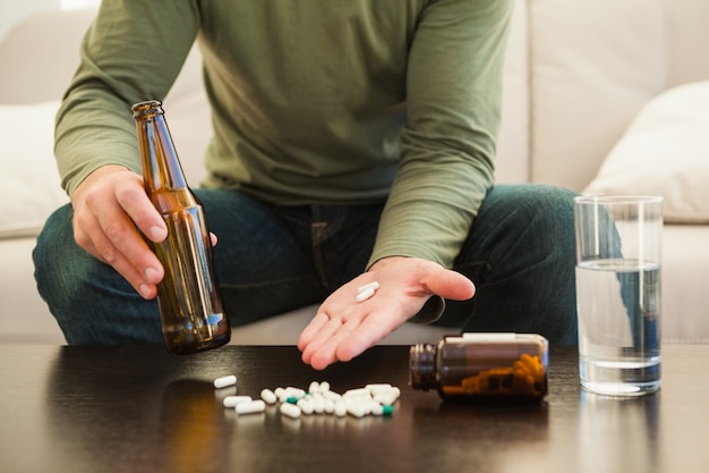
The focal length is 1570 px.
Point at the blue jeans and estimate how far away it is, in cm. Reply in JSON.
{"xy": [323, 262], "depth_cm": 182.8}
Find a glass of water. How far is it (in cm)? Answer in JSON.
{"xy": [617, 293], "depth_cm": 119.0}
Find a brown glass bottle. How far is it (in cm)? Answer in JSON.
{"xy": [180, 243], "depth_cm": 136.6}
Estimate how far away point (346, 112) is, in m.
1.843
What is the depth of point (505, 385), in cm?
120.6
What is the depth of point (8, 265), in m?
2.049
